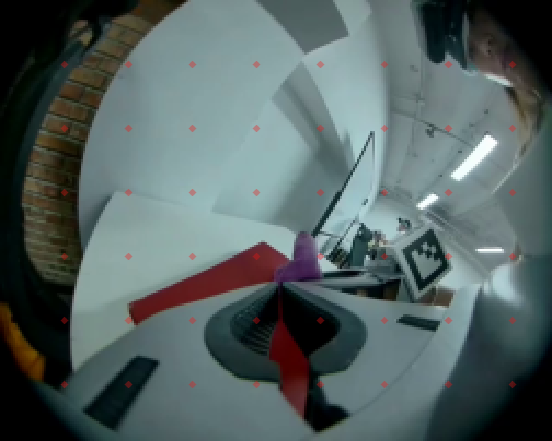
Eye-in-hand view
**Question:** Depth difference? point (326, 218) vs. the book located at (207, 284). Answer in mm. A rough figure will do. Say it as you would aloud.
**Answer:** Seven hundred twenty-two millimetres.

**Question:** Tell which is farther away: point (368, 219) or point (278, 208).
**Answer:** Point (368, 219).

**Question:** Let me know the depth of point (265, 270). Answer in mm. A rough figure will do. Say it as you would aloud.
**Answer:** Two hundred thirteen millimetres.

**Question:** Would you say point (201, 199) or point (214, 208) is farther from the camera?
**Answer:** Point (214, 208).

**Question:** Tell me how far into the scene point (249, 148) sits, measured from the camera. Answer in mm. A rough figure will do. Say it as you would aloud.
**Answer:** Five hundred sixty-four millimetres.

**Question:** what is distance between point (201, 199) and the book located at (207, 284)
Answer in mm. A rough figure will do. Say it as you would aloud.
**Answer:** Three hundred thirty-two millimetres.

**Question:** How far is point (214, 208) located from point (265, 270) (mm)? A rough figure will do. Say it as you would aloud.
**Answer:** Five hundred fifteen millimetres.

